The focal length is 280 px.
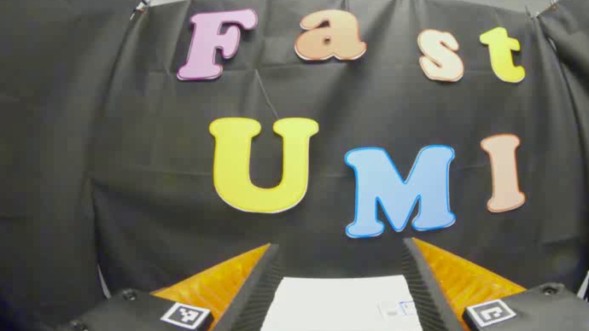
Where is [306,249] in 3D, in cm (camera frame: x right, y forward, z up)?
(2.6, 78.8, -28.9)

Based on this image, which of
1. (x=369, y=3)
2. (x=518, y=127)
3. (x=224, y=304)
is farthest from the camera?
(x=369, y=3)

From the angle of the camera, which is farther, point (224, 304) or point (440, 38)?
point (440, 38)

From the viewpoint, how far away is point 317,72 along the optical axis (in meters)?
0.855

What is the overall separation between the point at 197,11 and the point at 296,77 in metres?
0.590

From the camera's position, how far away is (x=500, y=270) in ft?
2.227

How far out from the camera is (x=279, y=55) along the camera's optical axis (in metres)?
0.881

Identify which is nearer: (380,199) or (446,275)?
(446,275)

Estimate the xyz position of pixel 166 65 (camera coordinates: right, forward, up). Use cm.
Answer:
(-50.0, 88.7, 39.9)

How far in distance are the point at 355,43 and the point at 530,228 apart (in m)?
0.996

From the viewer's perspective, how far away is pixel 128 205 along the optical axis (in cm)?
79.4

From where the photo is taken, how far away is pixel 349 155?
80.7cm

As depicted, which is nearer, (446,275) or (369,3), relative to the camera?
(446,275)

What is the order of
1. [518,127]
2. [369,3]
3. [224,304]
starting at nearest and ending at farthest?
[224,304], [518,127], [369,3]

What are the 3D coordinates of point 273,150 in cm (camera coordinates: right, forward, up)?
(-6.4, 83.0, 5.0)

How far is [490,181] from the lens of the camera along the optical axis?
735 mm

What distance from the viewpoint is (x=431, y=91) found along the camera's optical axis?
0.806 meters

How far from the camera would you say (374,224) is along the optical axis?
778 mm

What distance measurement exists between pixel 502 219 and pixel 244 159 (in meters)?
0.874

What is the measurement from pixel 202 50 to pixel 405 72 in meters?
0.753

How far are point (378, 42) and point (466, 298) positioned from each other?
98.4 centimetres

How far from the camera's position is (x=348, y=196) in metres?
0.798

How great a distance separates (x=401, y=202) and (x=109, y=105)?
1077 mm
